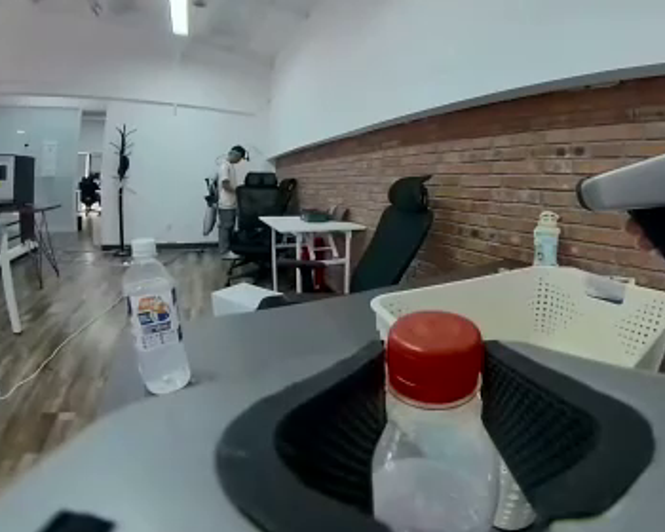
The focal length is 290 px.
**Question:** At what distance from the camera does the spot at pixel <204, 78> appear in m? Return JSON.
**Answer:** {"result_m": 3.99}

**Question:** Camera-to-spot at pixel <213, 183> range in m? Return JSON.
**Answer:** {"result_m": 4.20}

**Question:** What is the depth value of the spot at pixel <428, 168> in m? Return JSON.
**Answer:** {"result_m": 1.42}

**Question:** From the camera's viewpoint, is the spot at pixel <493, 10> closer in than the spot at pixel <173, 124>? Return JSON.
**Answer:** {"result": true}

